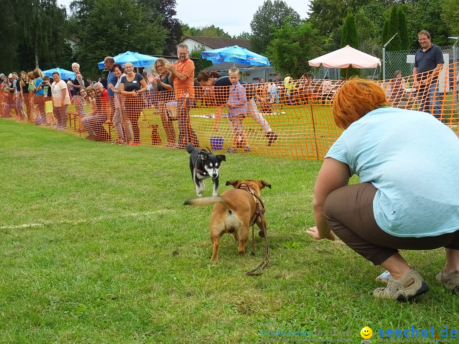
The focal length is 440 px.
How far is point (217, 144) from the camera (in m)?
9.148
